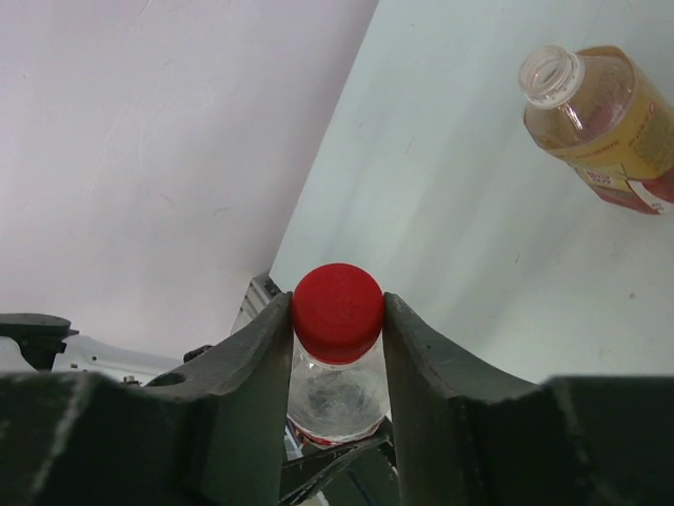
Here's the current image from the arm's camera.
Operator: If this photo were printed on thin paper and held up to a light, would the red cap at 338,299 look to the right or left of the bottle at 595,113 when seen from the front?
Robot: left
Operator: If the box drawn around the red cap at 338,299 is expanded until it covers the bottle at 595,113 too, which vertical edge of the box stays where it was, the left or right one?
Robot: left
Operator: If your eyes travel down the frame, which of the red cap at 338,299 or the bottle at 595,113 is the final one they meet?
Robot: the red cap
